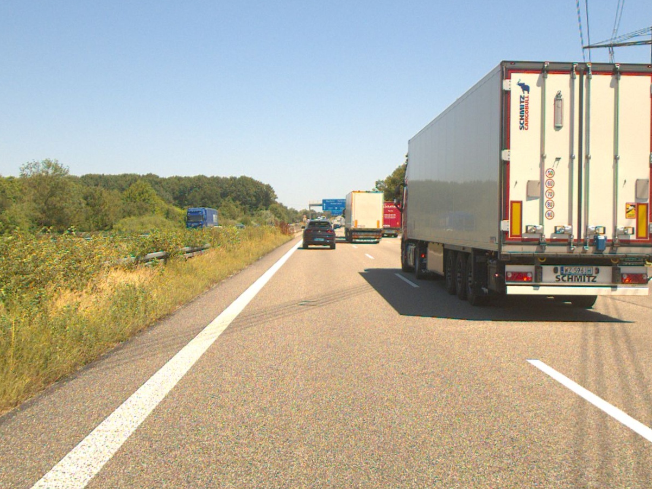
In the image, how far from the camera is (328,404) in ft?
24.9

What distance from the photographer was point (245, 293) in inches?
771

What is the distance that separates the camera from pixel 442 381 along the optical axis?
28.7ft

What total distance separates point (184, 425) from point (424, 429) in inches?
72.6

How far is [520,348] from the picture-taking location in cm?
1116

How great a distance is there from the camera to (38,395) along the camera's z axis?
26.3 feet

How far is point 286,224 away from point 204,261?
5308 centimetres

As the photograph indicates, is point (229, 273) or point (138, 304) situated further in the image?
point (229, 273)

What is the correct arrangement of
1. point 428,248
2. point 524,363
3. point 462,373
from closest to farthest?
1. point 462,373
2. point 524,363
3. point 428,248

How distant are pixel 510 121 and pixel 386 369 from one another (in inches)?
216

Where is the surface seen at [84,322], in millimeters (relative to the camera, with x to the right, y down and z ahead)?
(-2864, 876, 10507)

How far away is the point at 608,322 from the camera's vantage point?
46.4 ft

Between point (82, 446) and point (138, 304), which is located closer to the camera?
point (82, 446)

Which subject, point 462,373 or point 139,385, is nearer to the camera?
point 139,385

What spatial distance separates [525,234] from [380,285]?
1033 centimetres

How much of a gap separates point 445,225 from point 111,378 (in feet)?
40.0

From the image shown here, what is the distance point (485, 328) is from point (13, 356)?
729 centimetres

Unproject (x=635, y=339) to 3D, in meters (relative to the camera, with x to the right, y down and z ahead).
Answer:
(4.31, 1.26, 12.15)

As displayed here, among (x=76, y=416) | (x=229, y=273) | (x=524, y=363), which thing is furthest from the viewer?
(x=229, y=273)

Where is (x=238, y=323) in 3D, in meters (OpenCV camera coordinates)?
(-1.36, 1.17, 13.73)

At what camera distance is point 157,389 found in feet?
26.8

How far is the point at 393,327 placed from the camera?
1327 centimetres

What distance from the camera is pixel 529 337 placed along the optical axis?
12297mm
